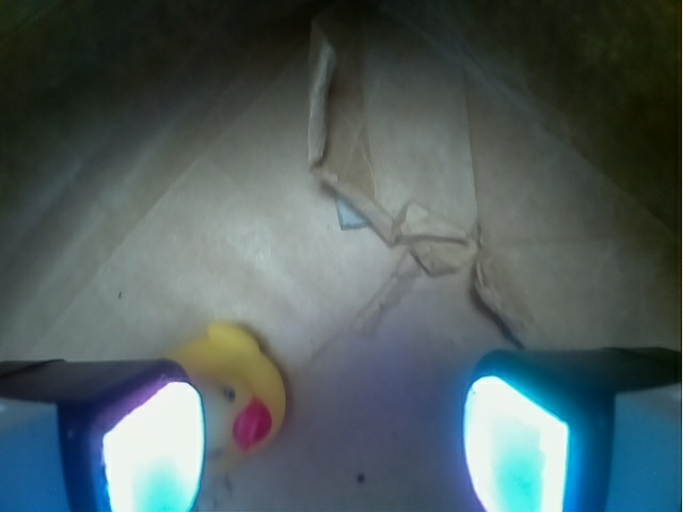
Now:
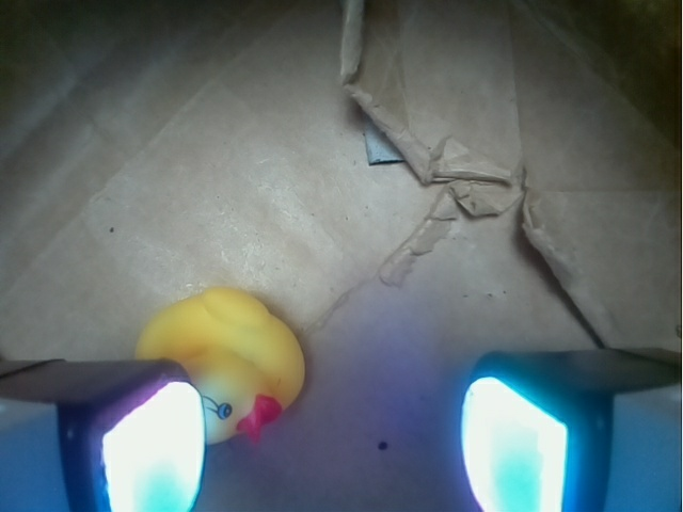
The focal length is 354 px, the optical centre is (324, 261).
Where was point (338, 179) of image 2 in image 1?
[314, 243]
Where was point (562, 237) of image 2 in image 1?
[516, 287]
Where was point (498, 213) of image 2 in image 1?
[456, 270]
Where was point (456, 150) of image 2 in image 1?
[417, 214]
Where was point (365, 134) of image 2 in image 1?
[336, 201]
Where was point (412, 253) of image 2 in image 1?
[381, 307]
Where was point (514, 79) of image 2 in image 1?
[470, 143]
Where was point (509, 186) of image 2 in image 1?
[466, 243]
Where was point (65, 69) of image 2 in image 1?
[69, 156]
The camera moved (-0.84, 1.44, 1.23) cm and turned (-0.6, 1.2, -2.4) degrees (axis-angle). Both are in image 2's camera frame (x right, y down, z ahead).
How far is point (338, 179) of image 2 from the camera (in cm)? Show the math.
Same point in image 1: (314, 243)
Lens distortion: small
With the camera's turn undone = (314, 243) rotated by (0.6, -1.2, 2.4) degrees = (307, 239)
Shift in y = 239 − 179 = 60 px
Pixels from centre = 239 − 261 = -22 px
Depth = (focal length × move down − pixels from centre × move ahead) / shift = (354 × 1.44 − (-22) × 1.23) / 60 = (509.76 − (-27.06)) / 60 = 536.82 / 60 = 8.9 cm
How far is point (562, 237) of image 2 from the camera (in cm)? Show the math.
Same point in image 1: (516, 287)
Lens distortion: too large to triangulate
Depth ≈ 8.4 cm
